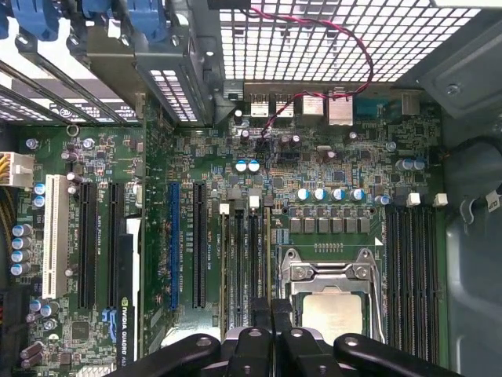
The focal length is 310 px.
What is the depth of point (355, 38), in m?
0.131
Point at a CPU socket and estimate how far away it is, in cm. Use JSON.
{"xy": [329, 294], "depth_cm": 22.4}
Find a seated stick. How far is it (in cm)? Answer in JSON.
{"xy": [268, 258], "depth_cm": 22.7}
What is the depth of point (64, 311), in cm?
22.4
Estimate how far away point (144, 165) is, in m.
0.160
